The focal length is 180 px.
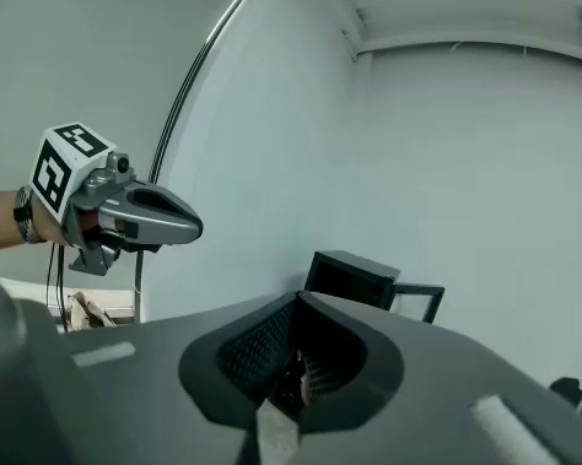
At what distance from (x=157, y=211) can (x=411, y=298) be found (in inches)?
37.76

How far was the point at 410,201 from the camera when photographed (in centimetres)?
103.6

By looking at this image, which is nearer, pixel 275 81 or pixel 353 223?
pixel 275 81

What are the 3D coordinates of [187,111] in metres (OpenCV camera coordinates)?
(-0.444, -0.492, 0.621)

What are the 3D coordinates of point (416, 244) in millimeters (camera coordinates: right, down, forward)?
(766, 94, 1005)

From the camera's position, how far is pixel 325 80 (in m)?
1.07

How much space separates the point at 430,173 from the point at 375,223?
0.49 metres

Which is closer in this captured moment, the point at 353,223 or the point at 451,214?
the point at 451,214

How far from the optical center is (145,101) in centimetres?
61.1

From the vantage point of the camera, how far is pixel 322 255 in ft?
3.06

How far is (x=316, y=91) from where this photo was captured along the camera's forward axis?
1.04m

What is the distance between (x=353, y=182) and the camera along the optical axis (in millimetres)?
1280

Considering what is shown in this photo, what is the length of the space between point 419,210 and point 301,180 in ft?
2.54

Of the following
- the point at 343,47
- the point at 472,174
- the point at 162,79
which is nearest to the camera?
the point at 162,79

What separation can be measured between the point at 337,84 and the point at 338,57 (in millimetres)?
270

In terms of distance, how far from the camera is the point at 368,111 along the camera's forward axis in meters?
1.21

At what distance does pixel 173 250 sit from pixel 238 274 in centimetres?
37.2

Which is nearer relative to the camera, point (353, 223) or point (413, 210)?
point (413, 210)

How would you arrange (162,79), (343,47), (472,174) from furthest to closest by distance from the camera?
(343,47)
(472,174)
(162,79)

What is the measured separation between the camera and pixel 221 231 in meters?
0.87

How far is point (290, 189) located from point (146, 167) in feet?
2.57

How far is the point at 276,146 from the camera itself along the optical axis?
0.96 meters

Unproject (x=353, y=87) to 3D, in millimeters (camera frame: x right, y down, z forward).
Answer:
(543, -1265, 1281)
